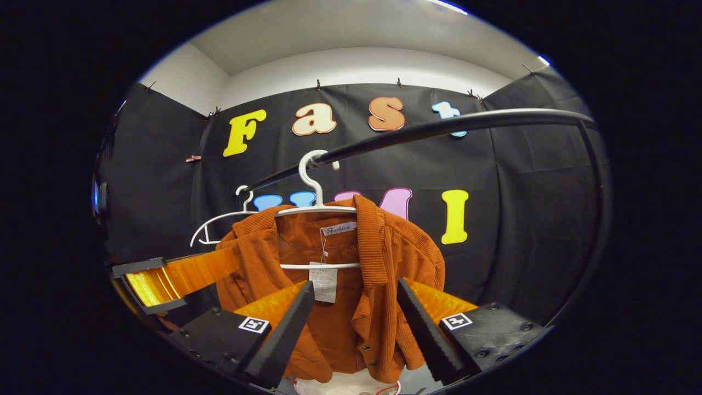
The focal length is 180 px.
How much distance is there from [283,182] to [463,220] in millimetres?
912

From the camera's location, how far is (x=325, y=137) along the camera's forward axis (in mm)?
806

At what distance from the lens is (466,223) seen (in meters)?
0.739

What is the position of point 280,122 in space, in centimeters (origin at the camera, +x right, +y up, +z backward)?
(-39.4, 50.0, -81.0)

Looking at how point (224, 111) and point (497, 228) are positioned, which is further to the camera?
point (224, 111)

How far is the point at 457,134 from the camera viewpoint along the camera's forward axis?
78.3cm

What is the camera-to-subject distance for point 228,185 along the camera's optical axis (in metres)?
0.786

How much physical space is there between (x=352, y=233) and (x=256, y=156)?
0.800 meters

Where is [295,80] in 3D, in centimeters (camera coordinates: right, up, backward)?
(-49.8, 120.4, -111.0)

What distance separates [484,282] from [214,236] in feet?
5.443

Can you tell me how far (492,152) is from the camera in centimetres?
76.4

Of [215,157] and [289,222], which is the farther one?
[215,157]

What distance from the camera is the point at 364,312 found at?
17.4 cm

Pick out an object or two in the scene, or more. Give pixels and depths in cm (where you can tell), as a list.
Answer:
- pale hamper (345, 384)
- black rail (439, 129): 13.6 cm
- white hanger (317, 206)

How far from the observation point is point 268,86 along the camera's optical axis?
1124 mm

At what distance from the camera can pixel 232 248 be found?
20.6 centimetres

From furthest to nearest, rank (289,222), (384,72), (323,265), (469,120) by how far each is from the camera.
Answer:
(384,72)
(289,222)
(323,265)
(469,120)

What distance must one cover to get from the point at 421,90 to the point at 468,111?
351mm
